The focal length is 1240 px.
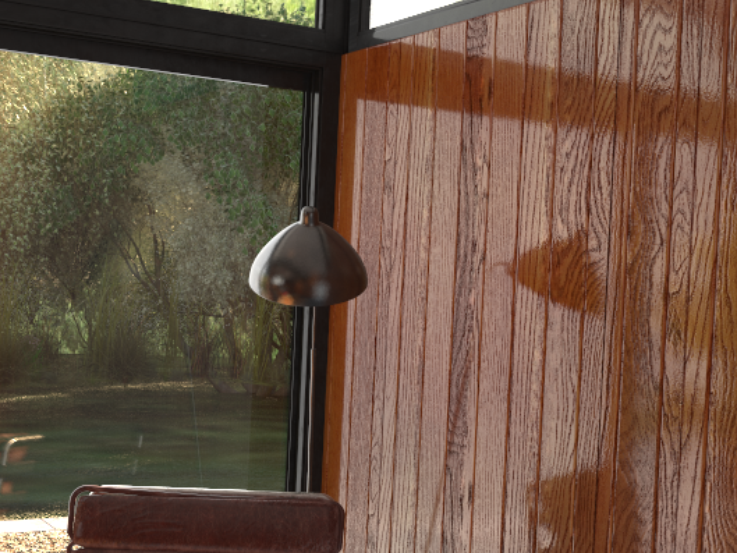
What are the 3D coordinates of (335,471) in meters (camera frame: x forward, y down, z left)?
(3.32, 0.52, 0.09)

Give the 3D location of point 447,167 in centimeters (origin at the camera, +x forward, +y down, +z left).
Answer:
(289, -25, -19)

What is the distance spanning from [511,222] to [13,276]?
124 cm

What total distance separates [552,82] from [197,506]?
46.3 inches

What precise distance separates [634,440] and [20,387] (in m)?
1.55

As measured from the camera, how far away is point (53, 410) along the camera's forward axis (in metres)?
3.09

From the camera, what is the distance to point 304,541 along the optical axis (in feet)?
8.70

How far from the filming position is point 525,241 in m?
2.60

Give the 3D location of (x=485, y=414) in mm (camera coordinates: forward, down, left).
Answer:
(2707, 304, -258)

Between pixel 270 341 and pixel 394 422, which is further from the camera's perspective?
pixel 270 341

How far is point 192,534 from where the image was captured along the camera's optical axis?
8.69 feet

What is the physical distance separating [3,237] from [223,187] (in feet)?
1.90

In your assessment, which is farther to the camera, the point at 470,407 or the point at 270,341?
the point at 270,341

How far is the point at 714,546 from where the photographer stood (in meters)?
2.08

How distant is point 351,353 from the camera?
3.26m

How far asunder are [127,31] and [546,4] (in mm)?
1099

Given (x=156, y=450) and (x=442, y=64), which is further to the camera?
(x=156, y=450)

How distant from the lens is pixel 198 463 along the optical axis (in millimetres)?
3279

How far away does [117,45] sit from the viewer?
10.3 ft

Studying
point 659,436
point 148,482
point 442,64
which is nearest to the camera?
point 659,436

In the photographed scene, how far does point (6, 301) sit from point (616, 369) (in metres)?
1.52

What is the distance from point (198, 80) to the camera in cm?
326

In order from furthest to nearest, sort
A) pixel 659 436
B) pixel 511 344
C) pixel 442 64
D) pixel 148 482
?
1. pixel 148 482
2. pixel 442 64
3. pixel 511 344
4. pixel 659 436
